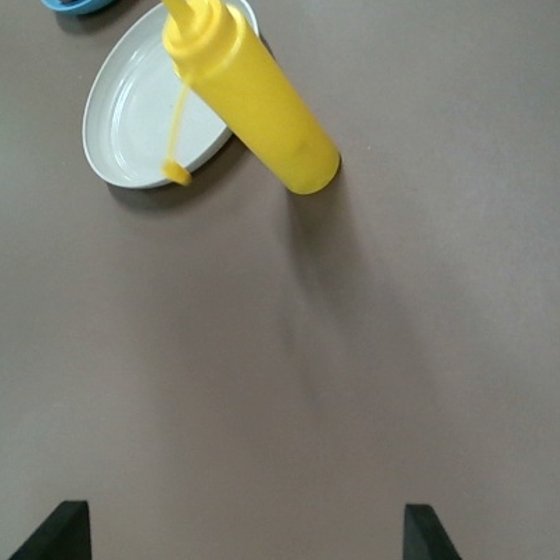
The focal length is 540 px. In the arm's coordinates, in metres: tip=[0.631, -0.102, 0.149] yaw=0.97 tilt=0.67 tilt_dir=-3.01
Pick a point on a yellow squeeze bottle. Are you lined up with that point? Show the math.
Yellow squeeze bottle: at (221, 58)
Where the gripper would land if lowered straight down: (398, 517)
Gap right in the image ≈ -0.030 m
Gap up in the image ≈ 0.214 m
Image right, in the arm's axes = (cos(yaw), sin(yaw)) = (cos(0.97), sin(0.97)) = (0.565, 0.825)
Image up, in the arm's axes = (-sin(yaw), cos(yaw)) = (-0.825, 0.565)
Move = gap right · image right + gap up · image up = -0.030 · (0.565, 0.825) + 0.214 · (-0.825, 0.565) = (-0.193, 0.096) m
Target = tip + move = (0.631, -0.102) + (-0.193, 0.096) = (0.438, -0.006) m
Distance to move = √((-0.193)² + 0.096²) = 0.216 m
Lined up (within 0.02 m)? 0.216 ≥ 0.02, so no
